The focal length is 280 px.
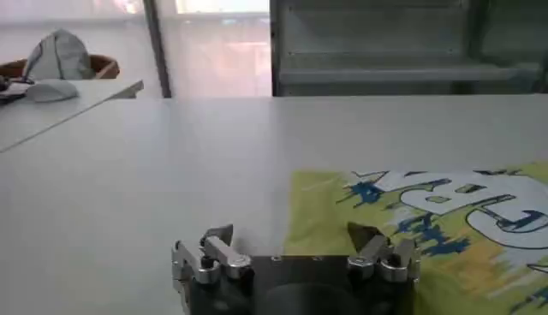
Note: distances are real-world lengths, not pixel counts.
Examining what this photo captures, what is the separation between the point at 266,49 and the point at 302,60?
370 millimetres

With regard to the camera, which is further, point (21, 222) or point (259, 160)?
point (259, 160)

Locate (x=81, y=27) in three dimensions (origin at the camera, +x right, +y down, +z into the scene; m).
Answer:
(-1.107, -0.764, 1.606)

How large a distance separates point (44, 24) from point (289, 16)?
1.417 m

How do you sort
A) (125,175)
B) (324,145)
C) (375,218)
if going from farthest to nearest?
1. (324,145)
2. (125,175)
3. (375,218)

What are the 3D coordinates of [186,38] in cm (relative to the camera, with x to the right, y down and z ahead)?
(-50.2, -69.2, 159.3)

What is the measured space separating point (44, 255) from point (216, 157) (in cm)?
19.4

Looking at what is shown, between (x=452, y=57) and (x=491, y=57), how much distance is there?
15.7 cm

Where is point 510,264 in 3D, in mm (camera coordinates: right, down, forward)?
(165, 72, 197)

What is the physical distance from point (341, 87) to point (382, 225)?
126.9 cm

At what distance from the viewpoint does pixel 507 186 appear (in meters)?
0.280

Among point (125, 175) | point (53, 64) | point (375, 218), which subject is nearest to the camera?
point (375, 218)

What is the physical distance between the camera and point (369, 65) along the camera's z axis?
1163 mm

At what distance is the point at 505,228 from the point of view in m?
0.227

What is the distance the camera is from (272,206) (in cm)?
26.8

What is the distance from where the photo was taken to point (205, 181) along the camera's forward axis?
30.9 cm

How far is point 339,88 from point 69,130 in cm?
120.4

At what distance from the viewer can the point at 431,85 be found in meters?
1.395

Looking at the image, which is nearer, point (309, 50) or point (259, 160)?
point (259, 160)

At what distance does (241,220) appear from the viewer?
252mm

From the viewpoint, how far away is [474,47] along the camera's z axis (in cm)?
132.1

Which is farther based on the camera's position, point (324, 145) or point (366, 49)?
point (366, 49)

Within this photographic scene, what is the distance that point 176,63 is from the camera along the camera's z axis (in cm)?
166.3
